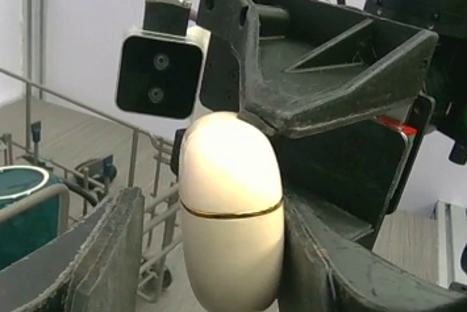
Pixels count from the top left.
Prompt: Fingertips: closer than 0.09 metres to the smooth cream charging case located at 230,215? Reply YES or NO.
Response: YES

